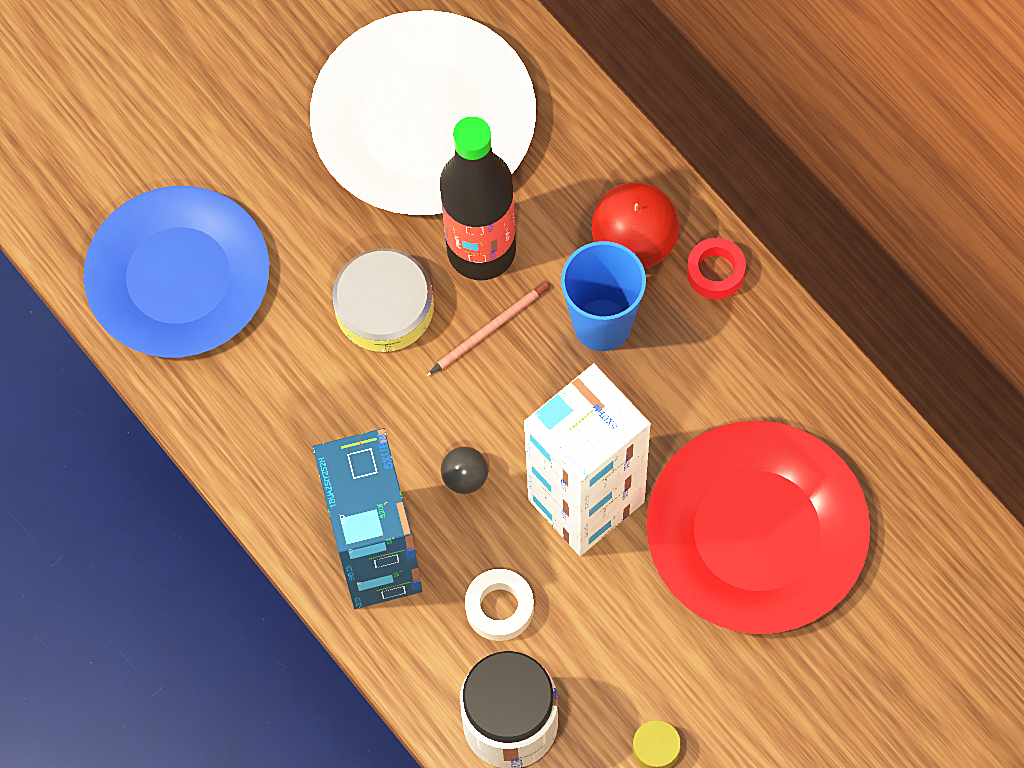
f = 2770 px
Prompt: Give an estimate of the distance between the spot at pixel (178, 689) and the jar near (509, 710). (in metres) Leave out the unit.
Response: 0.88

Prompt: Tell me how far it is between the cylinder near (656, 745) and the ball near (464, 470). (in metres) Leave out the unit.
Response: 0.28

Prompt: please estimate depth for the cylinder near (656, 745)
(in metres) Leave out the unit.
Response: 2.23

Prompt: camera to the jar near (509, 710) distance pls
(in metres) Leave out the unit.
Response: 2.16

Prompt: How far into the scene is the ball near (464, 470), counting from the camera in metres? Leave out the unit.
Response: 2.29

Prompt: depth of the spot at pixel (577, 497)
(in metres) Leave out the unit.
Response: 2.16

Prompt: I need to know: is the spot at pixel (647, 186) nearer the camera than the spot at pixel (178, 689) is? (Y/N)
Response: Y

